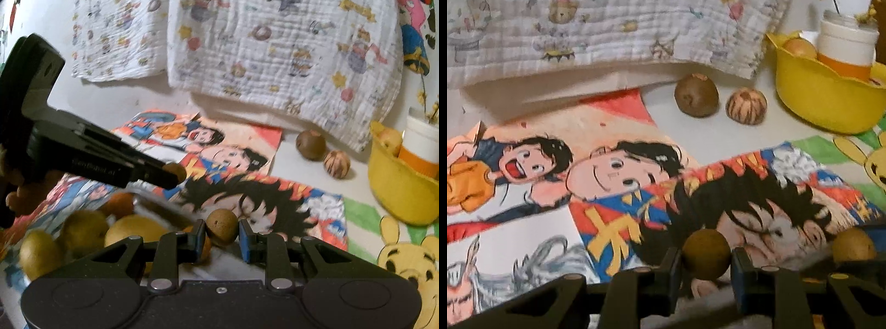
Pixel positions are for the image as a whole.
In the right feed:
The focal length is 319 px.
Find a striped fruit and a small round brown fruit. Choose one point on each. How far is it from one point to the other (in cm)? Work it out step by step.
Striped fruit: pixel (745, 106), depth ≈ 38.9 cm
Small round brown fruit: pixel (706, 254), depth ≈ 14.6 cm
Difference in the image plane ≈ 13.6 cm
Depth difference = 38.9 - 14.6 = 24.3 cm
Total distance = sqrt(difference in the image plane^2 + depth difference^2) = sqrt(13.6^2 + 24.3^2) = 27.8 cm
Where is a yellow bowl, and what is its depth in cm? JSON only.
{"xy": [831, 96], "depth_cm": 37.0}
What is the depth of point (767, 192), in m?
0.303
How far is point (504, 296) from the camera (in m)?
0.173
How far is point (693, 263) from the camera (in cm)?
14.7
